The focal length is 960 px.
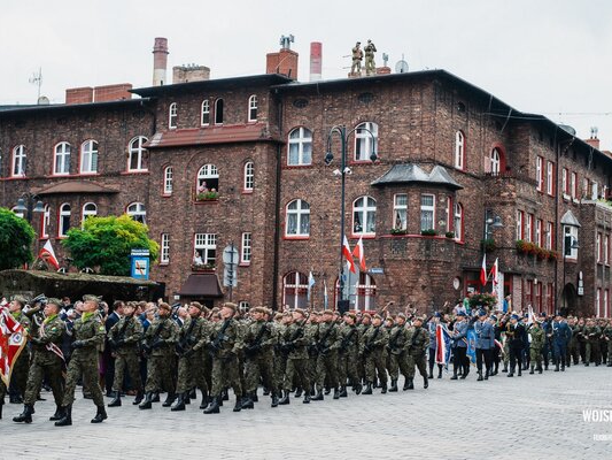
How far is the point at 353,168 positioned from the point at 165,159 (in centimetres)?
932

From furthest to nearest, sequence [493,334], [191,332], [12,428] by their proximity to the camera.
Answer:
[493,334] → [191,332] → [12,428]

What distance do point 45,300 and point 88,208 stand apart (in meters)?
28.2

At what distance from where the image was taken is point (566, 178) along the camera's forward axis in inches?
2086

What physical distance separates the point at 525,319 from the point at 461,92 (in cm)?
1281

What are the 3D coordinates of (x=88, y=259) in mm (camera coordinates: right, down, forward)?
(-8940, 1206, 39756)

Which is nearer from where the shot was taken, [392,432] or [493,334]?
[392,432]

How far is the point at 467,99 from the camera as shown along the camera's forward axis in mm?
43345

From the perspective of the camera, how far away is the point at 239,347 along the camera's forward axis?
1722 cm

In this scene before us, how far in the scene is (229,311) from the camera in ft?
57.2

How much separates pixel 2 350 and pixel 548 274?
125 feet

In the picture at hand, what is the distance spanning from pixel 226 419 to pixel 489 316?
44.1 ft

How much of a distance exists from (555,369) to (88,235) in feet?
64.3

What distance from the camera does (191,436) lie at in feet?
44.6

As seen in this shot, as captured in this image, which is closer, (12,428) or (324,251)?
(12,428)

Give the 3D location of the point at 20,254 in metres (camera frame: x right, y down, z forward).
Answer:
(-12.50, 1.08, 42.21)

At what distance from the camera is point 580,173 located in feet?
181

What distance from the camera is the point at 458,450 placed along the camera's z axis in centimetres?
1253

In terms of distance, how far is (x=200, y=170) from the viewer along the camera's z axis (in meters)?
44.5

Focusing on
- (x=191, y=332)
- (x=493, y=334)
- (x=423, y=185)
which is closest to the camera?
(x=191, y=332)

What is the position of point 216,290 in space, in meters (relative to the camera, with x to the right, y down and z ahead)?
(-3.97, 2.67, 42.80)

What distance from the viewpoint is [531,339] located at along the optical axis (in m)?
31.1
